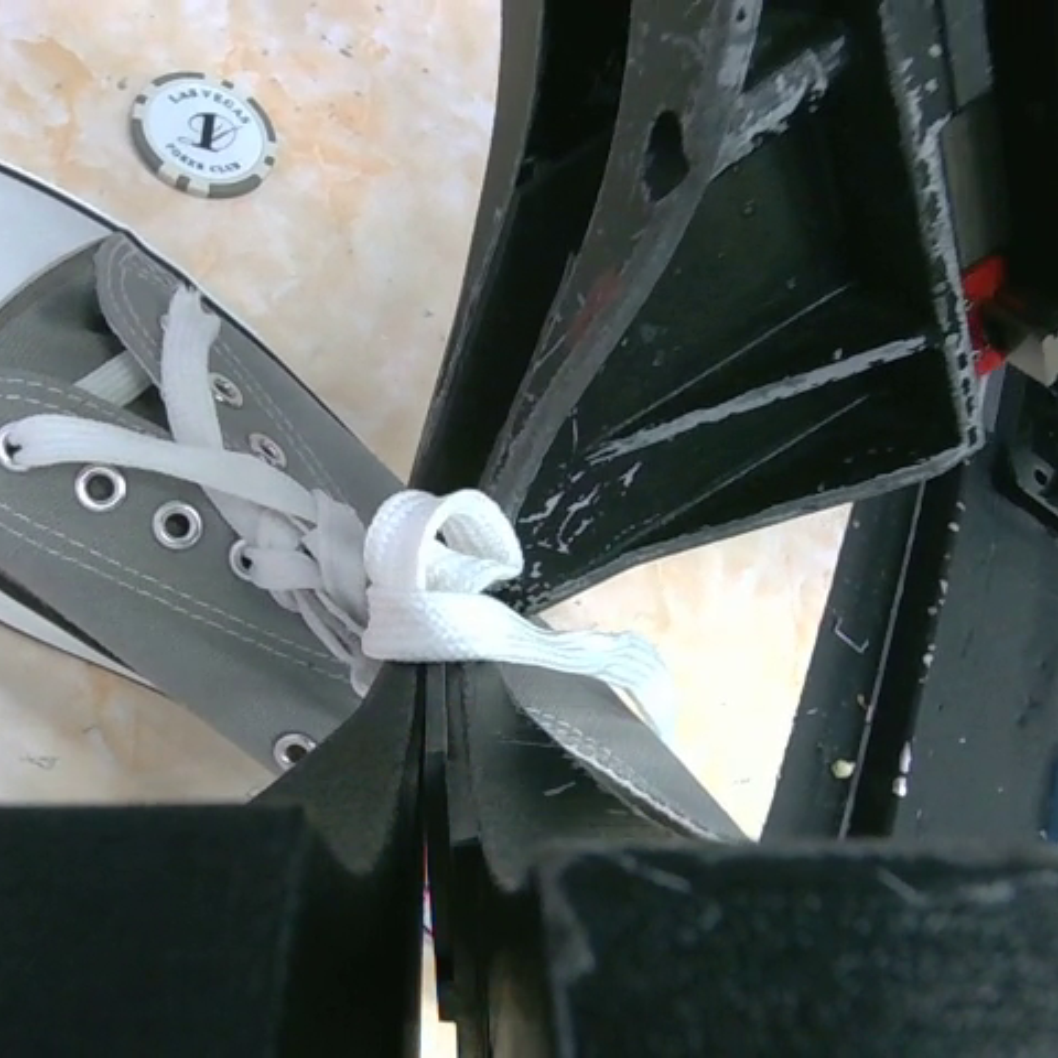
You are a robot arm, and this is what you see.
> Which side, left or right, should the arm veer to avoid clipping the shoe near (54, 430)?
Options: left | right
right
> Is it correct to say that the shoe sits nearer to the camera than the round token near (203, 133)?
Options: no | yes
yes
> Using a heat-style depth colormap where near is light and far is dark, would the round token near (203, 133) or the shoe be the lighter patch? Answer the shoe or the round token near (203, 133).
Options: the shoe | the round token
the shoe
